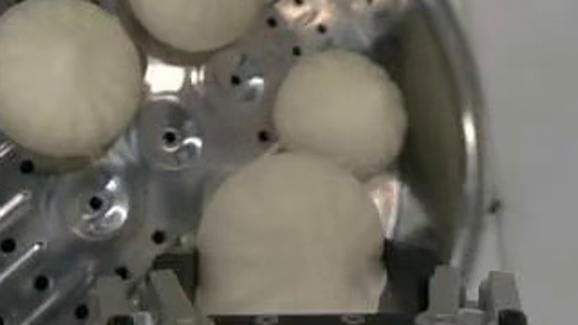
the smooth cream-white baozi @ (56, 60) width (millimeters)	73
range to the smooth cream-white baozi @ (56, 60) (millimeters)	253
